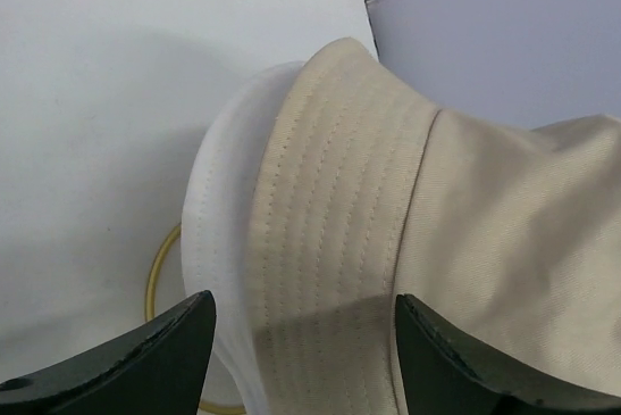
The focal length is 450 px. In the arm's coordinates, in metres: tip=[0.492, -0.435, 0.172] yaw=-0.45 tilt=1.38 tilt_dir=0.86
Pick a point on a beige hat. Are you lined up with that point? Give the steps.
Beige hat: pixel (542, 238)
Spot straight below the gripper: (306, 300)
Error right in the picture ~ 0.041 m
Error up in the picture ~ 0.020 m
Picture right, in the arm's axes = (cos(yaw), sin(yaw)) = (cos(-0.45), sin(-0.45)) = (0.900, -0.435)
Picture up, in the arm's axes = (-sin(yaw), cos(yaw)) = (0.435, 0.900)
Move = error right * picture right + error up * picture up = 0.041 * (0.900, -0.435) + 0.020 * (0.435, 0.900) = (0.046, 0.000) m
New position = tip + move = (0.492, -0.435) + (0.046, 0.000) = (0.538, -0.435) m
Length of the move = sqrt(0.046**2 + 0.000**2) = 0.046 m
Lined up (within 0.02 m)? 0.046 >= 0.02, so no
